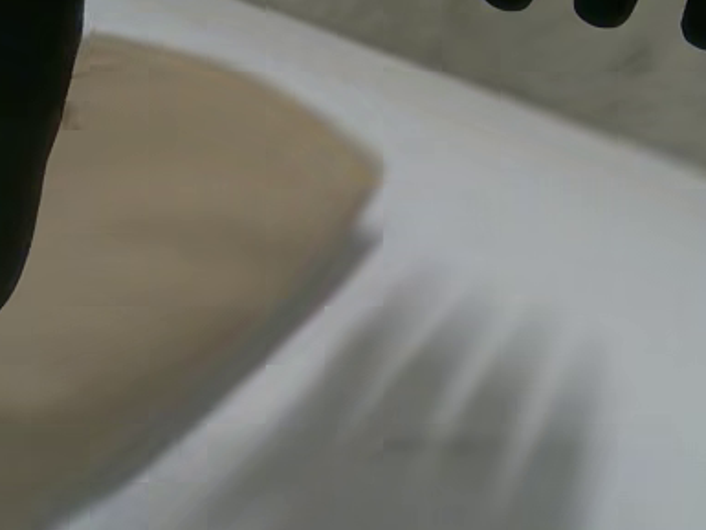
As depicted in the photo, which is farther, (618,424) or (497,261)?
(497,261)

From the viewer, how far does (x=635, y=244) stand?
1.356ft

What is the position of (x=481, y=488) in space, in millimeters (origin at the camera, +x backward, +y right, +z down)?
(-209, 38, 65)

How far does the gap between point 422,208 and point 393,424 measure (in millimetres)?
175

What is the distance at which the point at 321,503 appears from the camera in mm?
192

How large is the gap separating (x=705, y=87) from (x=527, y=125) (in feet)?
0.509

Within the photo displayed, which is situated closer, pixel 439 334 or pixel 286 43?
pixel 439 334

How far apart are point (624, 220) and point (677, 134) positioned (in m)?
0.230

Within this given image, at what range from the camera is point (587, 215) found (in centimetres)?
43.7

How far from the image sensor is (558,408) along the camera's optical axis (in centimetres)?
25.1

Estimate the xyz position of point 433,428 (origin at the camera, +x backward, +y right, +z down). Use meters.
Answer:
(-0.228, 0.026, 0.052)

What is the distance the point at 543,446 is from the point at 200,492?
0.110 meters

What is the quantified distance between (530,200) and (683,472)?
225 mm

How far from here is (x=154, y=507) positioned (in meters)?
0.180

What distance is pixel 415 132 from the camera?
1.613 ft

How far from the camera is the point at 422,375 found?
0.251 meters

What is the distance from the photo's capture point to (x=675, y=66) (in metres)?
0.608

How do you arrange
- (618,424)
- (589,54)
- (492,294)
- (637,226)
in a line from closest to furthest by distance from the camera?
(618,424) < (492,294) < (637,226) < (589,54)

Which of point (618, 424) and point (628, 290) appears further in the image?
point (628, 290)

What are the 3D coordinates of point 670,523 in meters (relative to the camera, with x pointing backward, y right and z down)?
(-0.214, 0.096, 0.078)

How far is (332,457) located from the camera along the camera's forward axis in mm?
207

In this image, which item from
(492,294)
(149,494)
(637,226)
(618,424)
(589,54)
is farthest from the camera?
(589,54)

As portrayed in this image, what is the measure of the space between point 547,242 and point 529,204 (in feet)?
0.176
